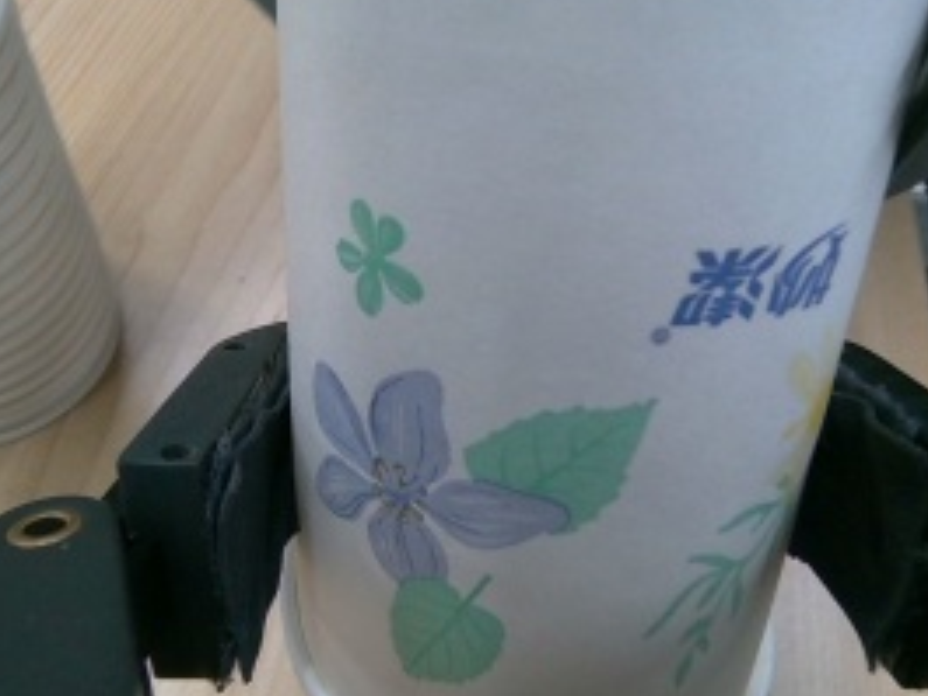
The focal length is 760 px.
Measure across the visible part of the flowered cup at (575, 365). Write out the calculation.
Real span ≈ 5.2 cm
Edge pixels: (292, 365), (831, 365)
Span in the image = 831 − 292 = 539 px
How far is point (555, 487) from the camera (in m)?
0.068
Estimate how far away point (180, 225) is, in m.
0.233
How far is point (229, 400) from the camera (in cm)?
8.2
